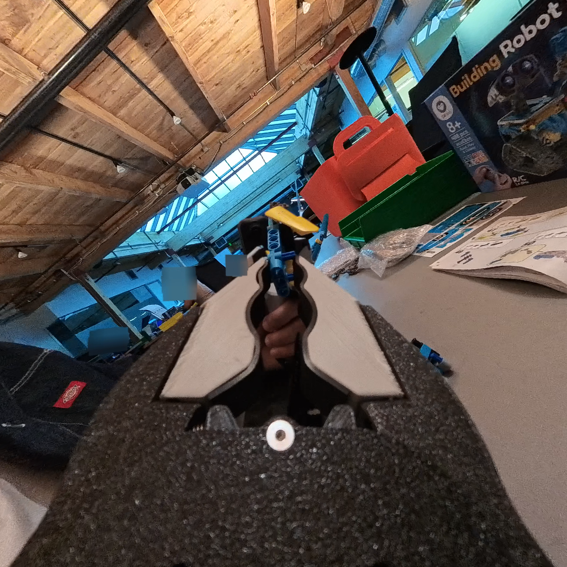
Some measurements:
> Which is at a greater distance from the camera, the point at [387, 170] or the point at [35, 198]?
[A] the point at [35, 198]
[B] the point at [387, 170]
A
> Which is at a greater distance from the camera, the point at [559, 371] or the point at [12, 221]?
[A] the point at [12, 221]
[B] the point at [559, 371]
A
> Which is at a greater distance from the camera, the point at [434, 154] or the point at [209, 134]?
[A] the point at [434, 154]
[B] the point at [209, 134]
B
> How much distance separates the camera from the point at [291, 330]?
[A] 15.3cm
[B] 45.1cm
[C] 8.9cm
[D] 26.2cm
D
